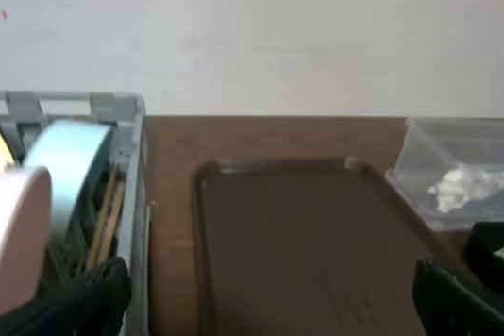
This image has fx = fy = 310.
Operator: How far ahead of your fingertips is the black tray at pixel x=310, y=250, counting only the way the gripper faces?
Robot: approximately 8.3 in
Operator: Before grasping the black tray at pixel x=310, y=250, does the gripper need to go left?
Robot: nope
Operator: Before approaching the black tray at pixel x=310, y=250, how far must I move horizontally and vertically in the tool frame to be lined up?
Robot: right: 1.9 in, then down: 6.9 in
